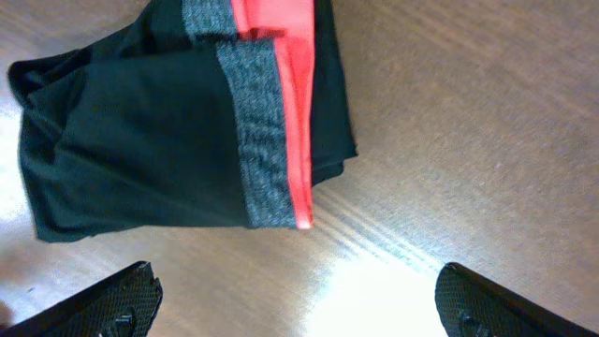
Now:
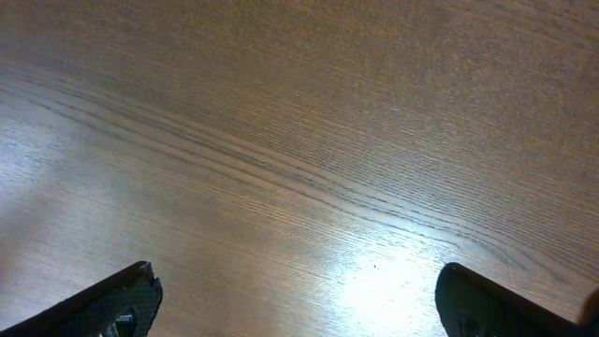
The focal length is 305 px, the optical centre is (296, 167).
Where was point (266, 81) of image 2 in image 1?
[395, 160]
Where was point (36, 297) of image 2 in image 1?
hidden
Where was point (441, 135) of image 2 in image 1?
[550, 248]
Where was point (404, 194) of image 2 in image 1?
hidden
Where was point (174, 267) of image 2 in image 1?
[242, 308]
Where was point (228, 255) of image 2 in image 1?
[302, 310]
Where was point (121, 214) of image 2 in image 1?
[207, 245]
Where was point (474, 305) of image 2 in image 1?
on the gripper
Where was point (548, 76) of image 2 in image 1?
out of view
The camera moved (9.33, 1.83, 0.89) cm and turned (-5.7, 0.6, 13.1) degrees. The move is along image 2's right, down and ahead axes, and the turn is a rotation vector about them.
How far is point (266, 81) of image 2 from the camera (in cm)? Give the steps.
Match in image 1: (395, 160)
Lens distortion: small
Corrected for the turn = (395, 160) rotated by (5.7, -0.6, -13.1) degrees = (385, 108)
Shift in x = 385 - 266 = 119 px
Pixels from centre = 385 - 296 = 89 px
Depth = (focal length × move right - pixels from centre × move ahead) / shift = (305 × 9.33 - 89 × 0.89) / 119 = (2845.65 - 79.21) / 119 = 2766.44 / 119 = 23.2 cm
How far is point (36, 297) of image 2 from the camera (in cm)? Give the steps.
Match in image 1: hidden, so can't triangulate
Estimated depth ≈ 32.8 cm
